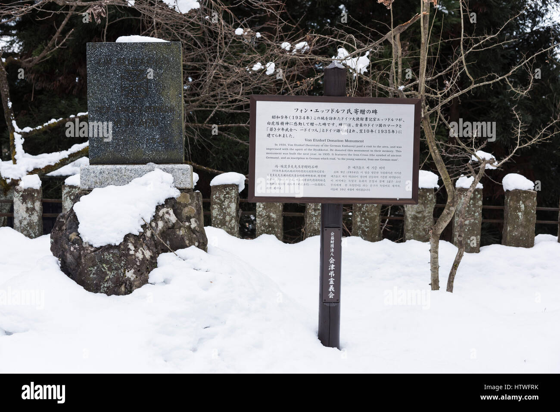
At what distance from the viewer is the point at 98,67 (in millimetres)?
4352

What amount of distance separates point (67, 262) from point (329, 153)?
2.44m

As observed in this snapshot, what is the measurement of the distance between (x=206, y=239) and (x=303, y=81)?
3.16 meters

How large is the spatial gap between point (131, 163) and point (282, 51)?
3945mm

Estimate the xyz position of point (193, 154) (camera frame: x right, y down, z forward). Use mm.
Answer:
(-1880, -1116, 9812)

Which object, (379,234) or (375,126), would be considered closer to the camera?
(375,126)

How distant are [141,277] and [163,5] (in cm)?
546

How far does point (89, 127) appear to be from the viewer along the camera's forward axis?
4250 mm

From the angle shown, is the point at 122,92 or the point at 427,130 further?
the point at 427,130

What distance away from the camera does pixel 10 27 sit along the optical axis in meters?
10.5

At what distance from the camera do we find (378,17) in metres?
9.32

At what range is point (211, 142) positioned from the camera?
352 inches

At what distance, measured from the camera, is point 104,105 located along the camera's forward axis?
4348 millimetres

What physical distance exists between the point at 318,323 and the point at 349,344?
340mm

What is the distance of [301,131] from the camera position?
3.62 m

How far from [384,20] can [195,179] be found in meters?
5.52

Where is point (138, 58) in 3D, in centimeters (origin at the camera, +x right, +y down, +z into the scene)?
(-136, -142, 435)

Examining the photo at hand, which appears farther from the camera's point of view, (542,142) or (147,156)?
(542,142)

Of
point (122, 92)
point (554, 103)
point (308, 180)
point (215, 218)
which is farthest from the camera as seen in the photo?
point (554, 103)

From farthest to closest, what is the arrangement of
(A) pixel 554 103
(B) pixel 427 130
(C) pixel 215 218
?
1. (A) pixel 554 103
2. (C) pixel 215 218
3. (B) pixel 427 130

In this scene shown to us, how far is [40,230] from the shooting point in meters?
7.25

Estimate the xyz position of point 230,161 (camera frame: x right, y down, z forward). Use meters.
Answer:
(-1.05, -0.94, 9.51)

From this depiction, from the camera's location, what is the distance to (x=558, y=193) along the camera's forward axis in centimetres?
1076
